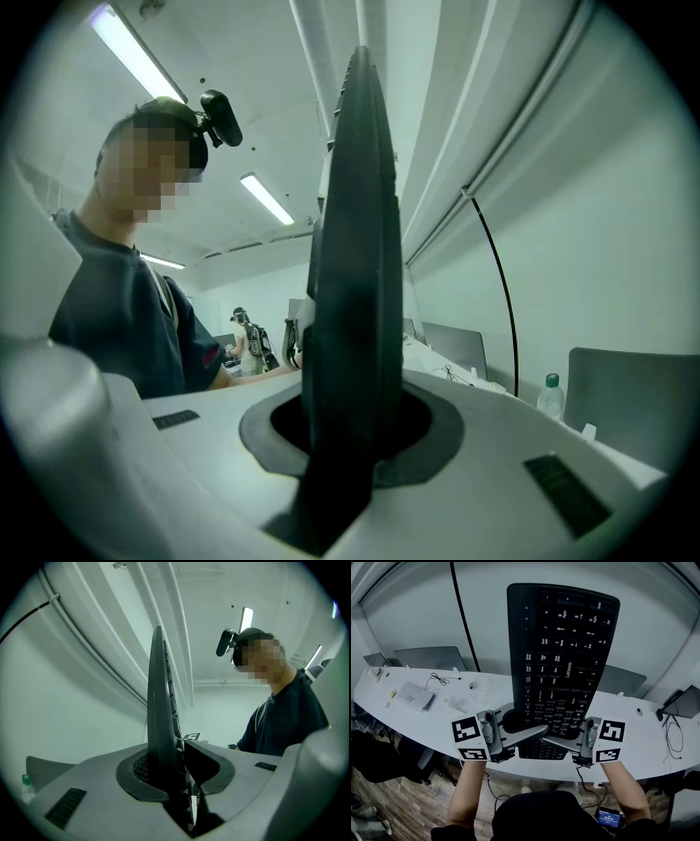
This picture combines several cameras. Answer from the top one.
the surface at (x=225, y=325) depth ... 104.3 inches.
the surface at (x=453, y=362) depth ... 31.0 inches.
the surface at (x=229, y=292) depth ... 109.5 inches.
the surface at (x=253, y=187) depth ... 64.5 inches.
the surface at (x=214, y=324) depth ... 105.7 inches.
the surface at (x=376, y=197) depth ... 2.5 inches.
